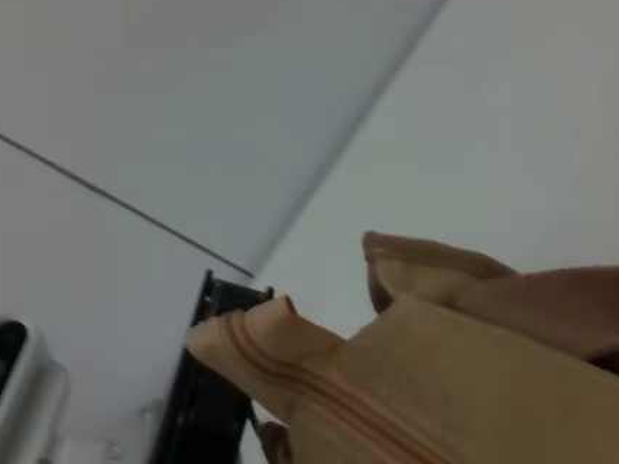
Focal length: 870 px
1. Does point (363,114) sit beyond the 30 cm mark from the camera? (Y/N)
Y
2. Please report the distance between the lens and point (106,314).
Its depth is about 78 cm.
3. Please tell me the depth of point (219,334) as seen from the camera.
It's 23 cm away.
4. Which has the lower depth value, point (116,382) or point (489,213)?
Point (489,213), by the look of it.
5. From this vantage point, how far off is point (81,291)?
I'd estimate 77 cm.
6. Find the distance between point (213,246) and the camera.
Looks like 80 cm.
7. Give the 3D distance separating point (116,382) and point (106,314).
Close to 7 cm.
